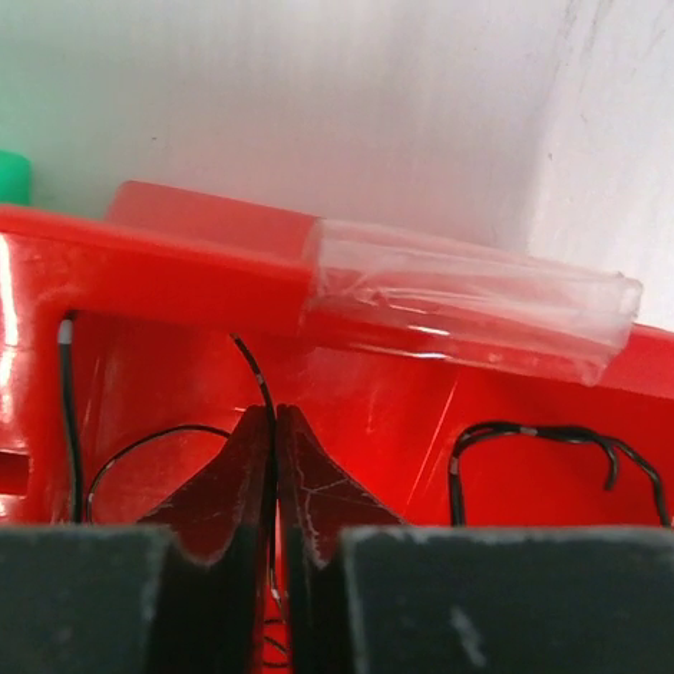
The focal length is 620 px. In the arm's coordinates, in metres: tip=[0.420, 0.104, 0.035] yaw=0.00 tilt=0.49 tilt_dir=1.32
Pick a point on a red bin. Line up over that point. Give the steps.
Red bin: pixel (32, 287)
Spot straight below the gripper: (262, 376)
Gap right in the image ≈ -0.034 m
Gap up in the image ≈ 0.053 m
Image right, in the arm's axes = (cos(yaw), sin(yaw)) = (cos(0.00), sin(0.00)) = (1.000, 0.000)
Image up, in the arm's axes = (-sin(yaw), cos(yaw)) = (0.000, 1.000)
Move = gap right · image right + gap up · image up = -0.034 · (1.000, 0.000) + 0.053 · (0.000, 1.000) = (-0.034, 0.053) m
New position = tip + move = (0.420, 0.104) + (-0.034, 0.053) = (0.386, 0.157) m
Distance to move = √((-0.034)² + 0.053²) = 0.063 m
Lined up before moving (within 0.02 m)? 0.063 ≥ 0.02, so no
